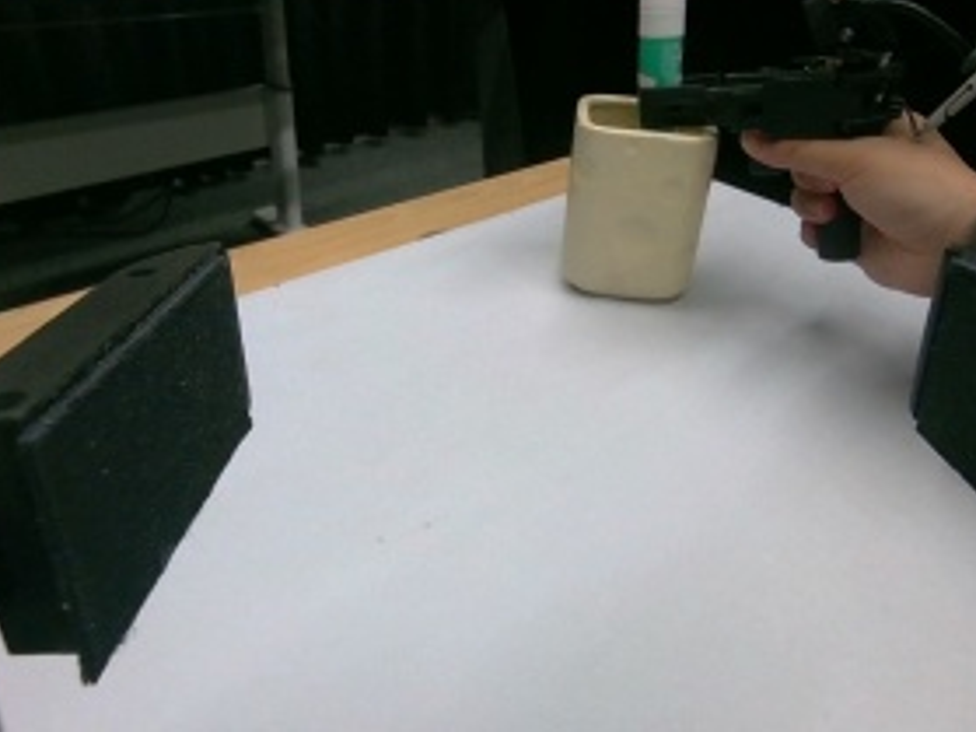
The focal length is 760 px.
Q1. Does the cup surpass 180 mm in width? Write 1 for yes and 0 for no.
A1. 0

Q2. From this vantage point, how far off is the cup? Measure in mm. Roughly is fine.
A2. It's roughly 429 mm from the lens.

